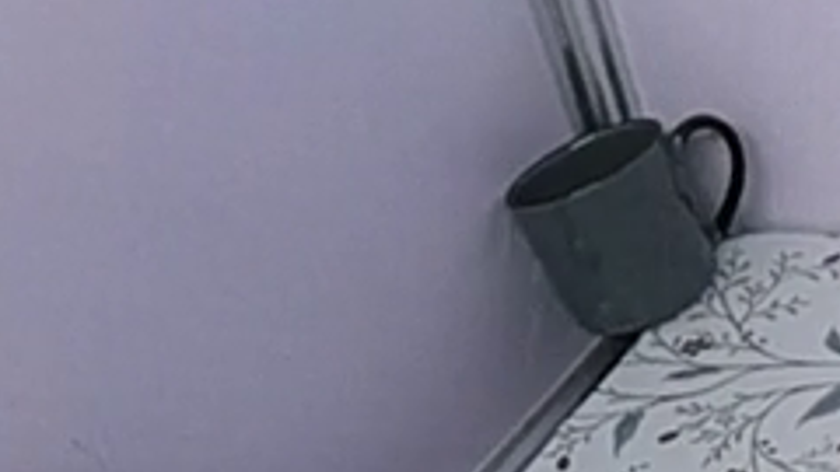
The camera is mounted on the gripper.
Prompt: Does the width of the grey mug exceed 0.2 metres? (yes/no)
Response: No.

Prompt: Give me the depth of the grey mug. I need it in m.
Response: 0.608 metres.

